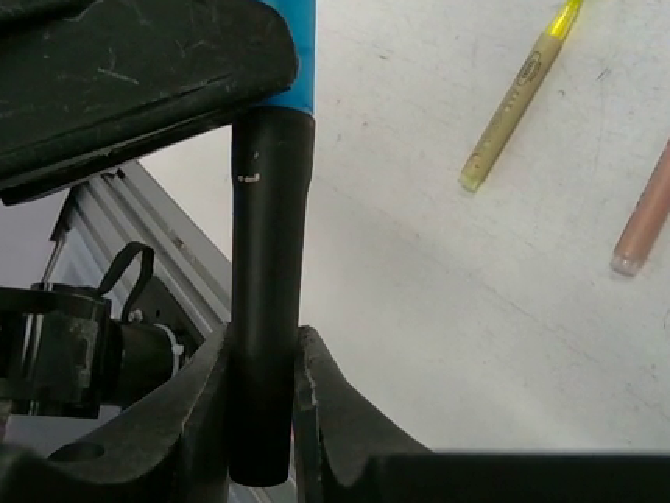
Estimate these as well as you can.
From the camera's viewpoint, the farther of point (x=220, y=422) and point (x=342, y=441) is point (x=220, y=422).
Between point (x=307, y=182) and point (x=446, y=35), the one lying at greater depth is point (x=446, y=35).
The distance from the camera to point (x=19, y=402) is 34.9 cm.
